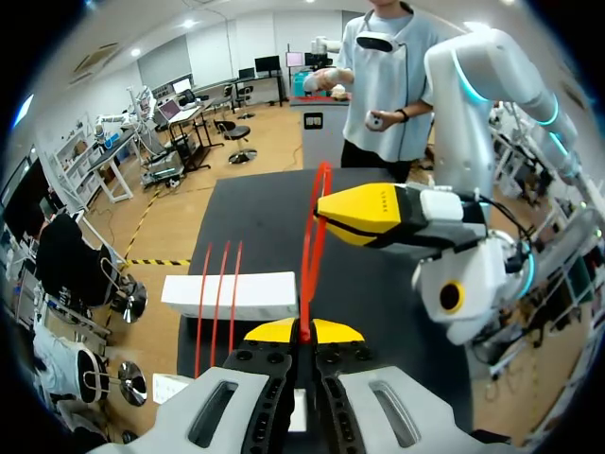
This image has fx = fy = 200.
Input: Where along the depth axis is the point at (x=273, y=102), counting from the camera?
Output: about 3807mm
Input: ok so the point at (x=330, y=298) and the point at (x=272, y=88), which one is further away from the camera in this shot
Output: the point at (x=272, y=88)
Input: Distance from camera to the point at (x=417, y=193): does it exceed 53mm? (yes/no)
Output: yes
Input: Please tell me the depth of the point at (x=187, y=270) as seen from the camera.
Output: about 1352mm
Input: What is the true 3D distance from the point at (x=379, y=339) to the point at (x=273, y=102)?
Output: about 4792mm
Input: Let me check the distance from the point at (x=330, y=298) to the point at (x=187, y=270).
Output: about 1356mm
Input: How much distance separates the camera from the point at (x=379, y=339)?
Output: about 367mm
